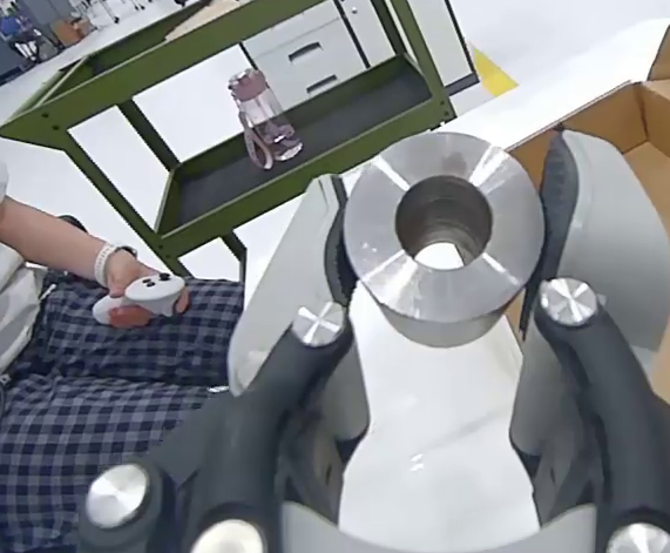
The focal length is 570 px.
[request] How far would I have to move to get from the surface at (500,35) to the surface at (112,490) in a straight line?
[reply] Around 246.3cm, point to point.
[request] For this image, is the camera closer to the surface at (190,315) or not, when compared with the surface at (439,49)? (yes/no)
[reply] yes
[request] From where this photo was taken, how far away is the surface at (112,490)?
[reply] About 8.2cm.
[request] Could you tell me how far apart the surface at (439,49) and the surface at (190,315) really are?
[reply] 149.7cm
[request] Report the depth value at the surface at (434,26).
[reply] Around 185.9cm.
